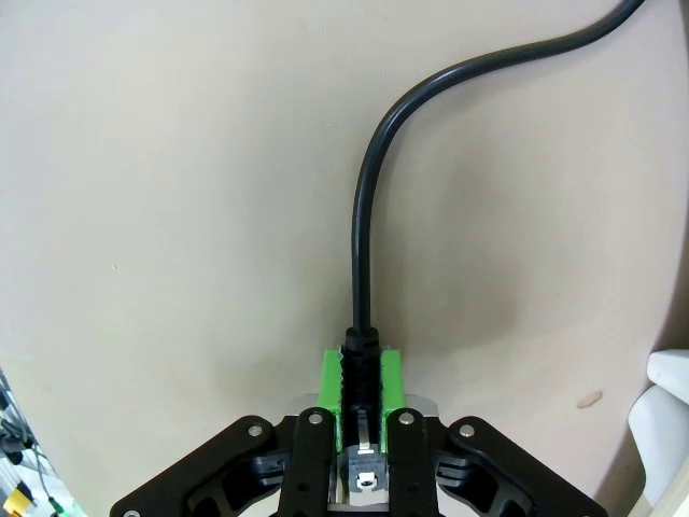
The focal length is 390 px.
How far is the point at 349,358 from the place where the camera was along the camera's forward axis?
0.447 feet

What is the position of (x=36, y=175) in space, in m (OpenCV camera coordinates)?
(-0.143, -0.043, 0.137)

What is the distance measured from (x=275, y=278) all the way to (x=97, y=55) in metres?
0.122

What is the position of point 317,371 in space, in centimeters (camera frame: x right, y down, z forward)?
(-1.2, 4.5, 16.4)

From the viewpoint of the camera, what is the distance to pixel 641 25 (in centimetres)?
10.8

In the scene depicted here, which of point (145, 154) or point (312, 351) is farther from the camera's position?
point (312, 351)

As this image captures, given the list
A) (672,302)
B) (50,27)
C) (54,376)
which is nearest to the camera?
(50,27)

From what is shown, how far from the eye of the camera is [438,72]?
12.0 cm

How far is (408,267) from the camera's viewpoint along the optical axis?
14.8cm

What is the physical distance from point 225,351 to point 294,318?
0.036 metres

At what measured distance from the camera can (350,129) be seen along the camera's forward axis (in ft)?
0.431

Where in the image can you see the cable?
(362, 237)

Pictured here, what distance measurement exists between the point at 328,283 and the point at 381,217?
3.3 cm

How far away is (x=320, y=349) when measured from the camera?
16.1 centimetres

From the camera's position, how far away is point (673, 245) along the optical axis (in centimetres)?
14.0

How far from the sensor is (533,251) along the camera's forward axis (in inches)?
5.68

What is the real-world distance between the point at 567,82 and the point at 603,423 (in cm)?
18.0

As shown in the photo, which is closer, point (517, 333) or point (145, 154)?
point (145, 154)
